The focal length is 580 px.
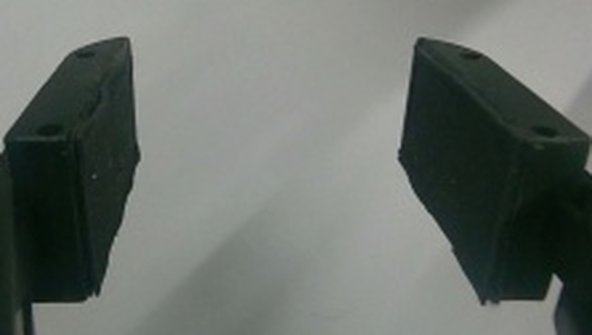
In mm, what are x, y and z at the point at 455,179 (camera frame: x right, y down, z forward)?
(25, 2, 96)

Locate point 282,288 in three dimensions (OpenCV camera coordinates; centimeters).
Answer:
(-0.4, 2.8, 13.8)

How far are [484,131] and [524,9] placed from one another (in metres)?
0.143

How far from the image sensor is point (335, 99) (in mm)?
171

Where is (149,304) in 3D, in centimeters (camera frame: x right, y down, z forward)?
(-3.3, 3.0, 12.9)

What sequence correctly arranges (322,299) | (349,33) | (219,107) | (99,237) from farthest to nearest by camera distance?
(349,33) > (219,107) > (322,299) > (99,237)

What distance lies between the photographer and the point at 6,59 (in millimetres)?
156

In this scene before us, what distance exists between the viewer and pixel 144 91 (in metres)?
0.160

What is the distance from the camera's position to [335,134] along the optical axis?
16.5 cm

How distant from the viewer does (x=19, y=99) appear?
0.150 m

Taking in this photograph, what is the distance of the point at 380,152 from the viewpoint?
164 millimetres

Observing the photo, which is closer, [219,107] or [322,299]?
[322,299]

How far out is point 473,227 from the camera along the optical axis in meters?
0.092

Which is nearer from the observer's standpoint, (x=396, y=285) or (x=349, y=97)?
(x=396, y=285)

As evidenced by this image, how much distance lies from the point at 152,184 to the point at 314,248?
0.142 feet

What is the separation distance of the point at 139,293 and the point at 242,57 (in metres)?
0.078

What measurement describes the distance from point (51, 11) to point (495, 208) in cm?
14.4

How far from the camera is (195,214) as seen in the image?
0.470 feet

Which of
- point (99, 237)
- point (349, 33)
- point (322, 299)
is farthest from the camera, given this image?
point (349, 33)

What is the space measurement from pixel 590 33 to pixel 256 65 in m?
0.121

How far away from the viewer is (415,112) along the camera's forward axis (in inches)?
4.24

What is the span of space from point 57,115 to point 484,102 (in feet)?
0.203

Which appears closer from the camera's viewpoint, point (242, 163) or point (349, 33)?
point (242, 163)
